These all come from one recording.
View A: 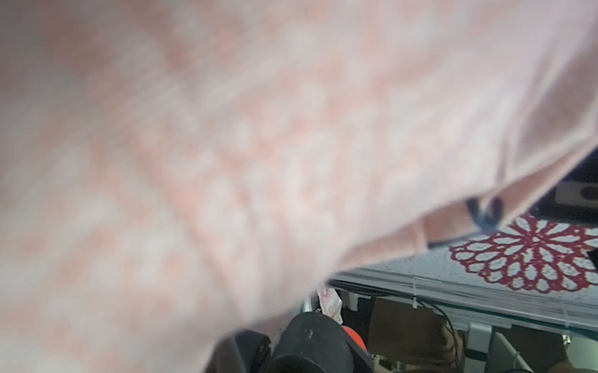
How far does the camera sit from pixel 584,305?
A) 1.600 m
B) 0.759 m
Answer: B
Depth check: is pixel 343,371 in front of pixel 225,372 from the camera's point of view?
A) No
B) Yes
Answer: A
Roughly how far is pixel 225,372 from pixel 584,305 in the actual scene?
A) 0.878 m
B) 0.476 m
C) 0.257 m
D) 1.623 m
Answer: A
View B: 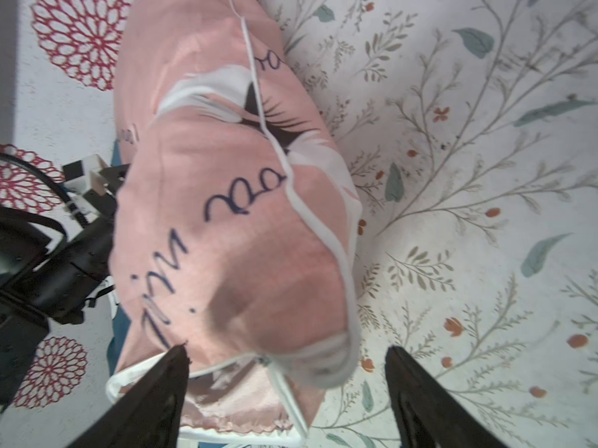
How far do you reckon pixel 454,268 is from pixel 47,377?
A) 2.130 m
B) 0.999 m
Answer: B
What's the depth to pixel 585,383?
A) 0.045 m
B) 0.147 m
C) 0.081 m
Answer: B
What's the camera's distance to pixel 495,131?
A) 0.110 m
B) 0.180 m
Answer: B
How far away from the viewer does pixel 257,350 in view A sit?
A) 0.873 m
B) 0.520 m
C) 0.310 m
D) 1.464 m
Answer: C
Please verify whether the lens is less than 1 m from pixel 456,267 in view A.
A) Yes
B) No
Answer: A
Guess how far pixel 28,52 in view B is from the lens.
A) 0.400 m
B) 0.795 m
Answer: A
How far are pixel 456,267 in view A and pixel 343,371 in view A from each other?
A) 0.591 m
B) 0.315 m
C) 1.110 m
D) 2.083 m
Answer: A
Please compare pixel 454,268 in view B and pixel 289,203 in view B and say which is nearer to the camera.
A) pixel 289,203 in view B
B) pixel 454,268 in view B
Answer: A
